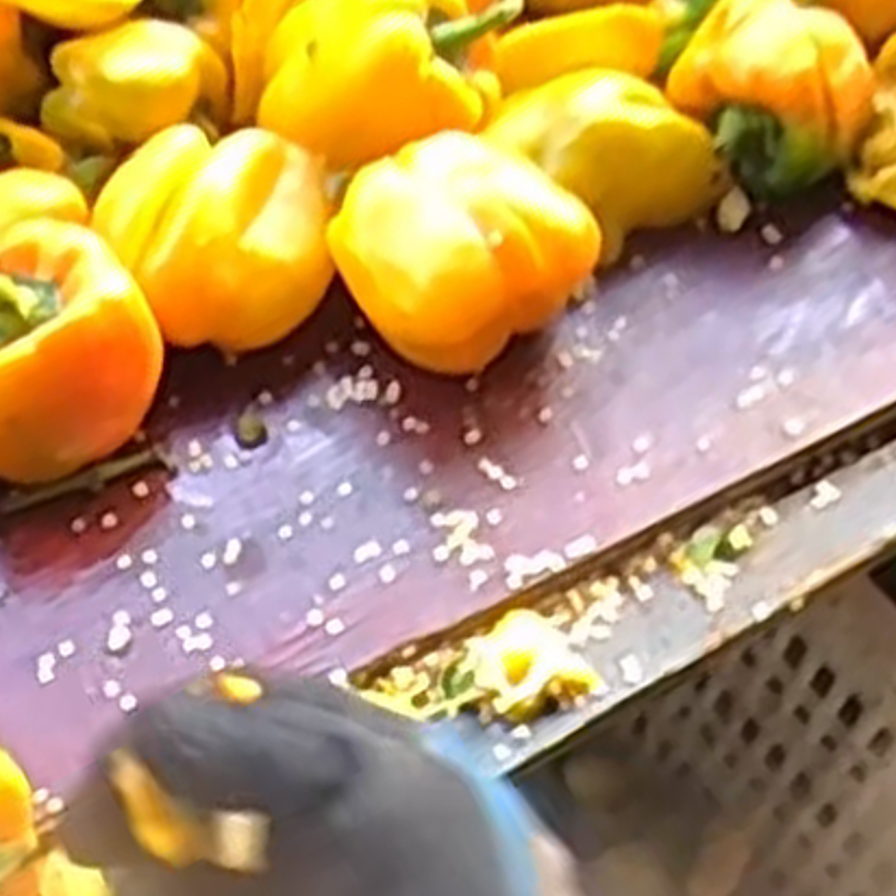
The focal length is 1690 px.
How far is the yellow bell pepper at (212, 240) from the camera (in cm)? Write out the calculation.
Endpoints: (91, 219), (330, 219)
True size ≈ 8.8 cm
Apparent size = 330 - 91 = 239 px
Distance = focal length * true size / apparent size = 1690 * 8.8 / 239 = 62.2 cm
